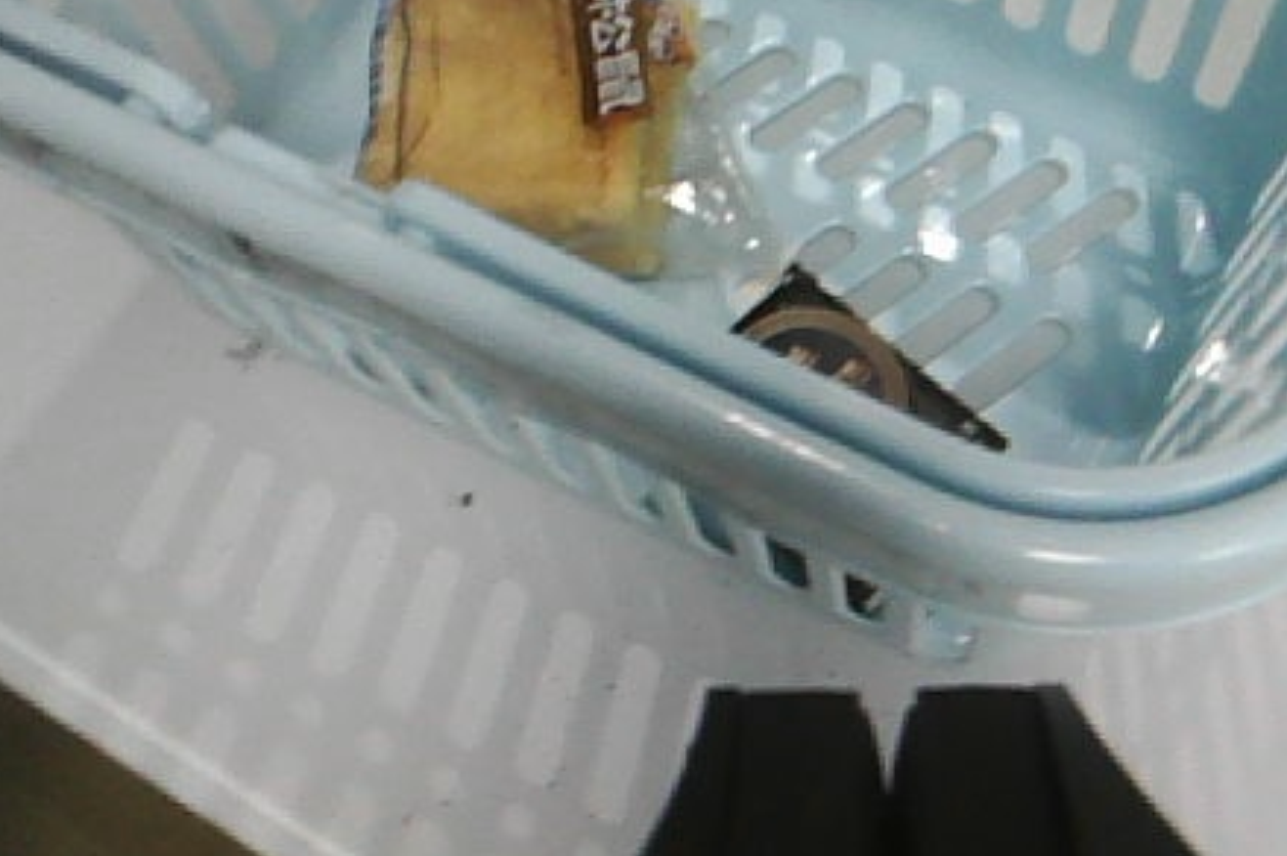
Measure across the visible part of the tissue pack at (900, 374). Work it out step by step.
Physical span ≈ 6.7 cm
Endpoints: (765, 297), (994, 428)
Span in pixels = √((994 - 765)² + (428 - 297)²) = 264 px
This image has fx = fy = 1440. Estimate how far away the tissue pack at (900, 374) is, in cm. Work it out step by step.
Depth = focal length × physical span / span in pixels = 1440 × 6.7 / 264 = 36.5 cm
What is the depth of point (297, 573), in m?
0.365
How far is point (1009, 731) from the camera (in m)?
0.106
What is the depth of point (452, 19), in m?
0.368
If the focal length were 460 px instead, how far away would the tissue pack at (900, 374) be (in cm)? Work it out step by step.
Depth = focal length × physical span / span in pixels = 460 × 6.7 / 264 = 11.7 cm
